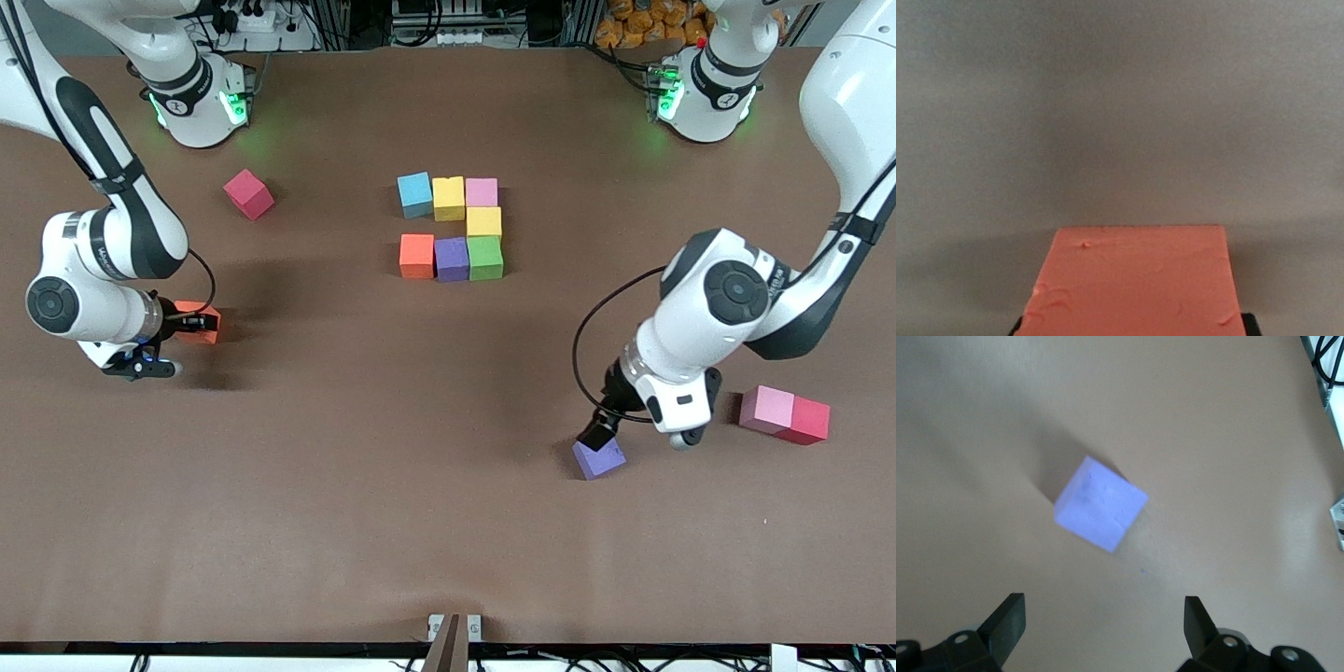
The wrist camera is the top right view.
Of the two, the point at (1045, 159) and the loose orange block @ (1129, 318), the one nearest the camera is the loose orange block @ (1129, 318).
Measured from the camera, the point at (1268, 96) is 14.4 centimetres away.
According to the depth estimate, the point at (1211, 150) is 15.3 centimetres from the camera.
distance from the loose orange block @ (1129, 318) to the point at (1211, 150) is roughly 5.9 centimetres
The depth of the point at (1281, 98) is 14.3 centimetres.
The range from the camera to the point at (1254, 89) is 14.3 centimetres.
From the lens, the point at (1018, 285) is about 18.6 centimetres away.
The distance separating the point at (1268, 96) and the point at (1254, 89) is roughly 0.5 centimetres.
